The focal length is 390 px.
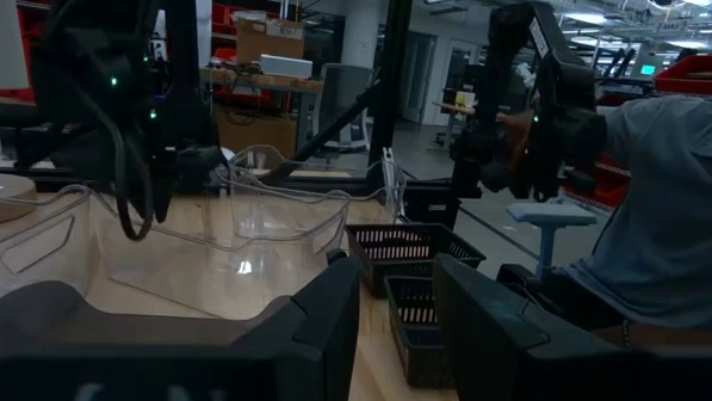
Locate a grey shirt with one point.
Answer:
(663, 204)

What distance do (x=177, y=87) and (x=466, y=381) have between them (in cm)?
66.4

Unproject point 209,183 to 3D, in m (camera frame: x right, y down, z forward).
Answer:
(-0.268, -0.031, 0.715)

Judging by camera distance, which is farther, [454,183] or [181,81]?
[454,183]

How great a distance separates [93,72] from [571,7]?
5161mm

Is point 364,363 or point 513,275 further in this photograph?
point 513,275

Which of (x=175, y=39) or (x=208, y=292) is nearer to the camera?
(x=208, y=292)

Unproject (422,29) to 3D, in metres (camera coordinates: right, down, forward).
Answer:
(0.775, -1.976, 4.462)

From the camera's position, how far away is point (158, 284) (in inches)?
16.82

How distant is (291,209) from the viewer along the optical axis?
66.3cm

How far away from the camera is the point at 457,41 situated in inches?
174.62

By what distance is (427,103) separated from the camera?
15.088 ft

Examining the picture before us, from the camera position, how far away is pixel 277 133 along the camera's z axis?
2.379m

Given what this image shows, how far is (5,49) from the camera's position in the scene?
1.650 ft

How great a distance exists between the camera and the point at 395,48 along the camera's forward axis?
0.704 m

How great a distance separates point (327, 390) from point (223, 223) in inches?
22.58

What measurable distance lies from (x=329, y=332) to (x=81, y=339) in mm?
372

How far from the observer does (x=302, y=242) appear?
0.563 meters
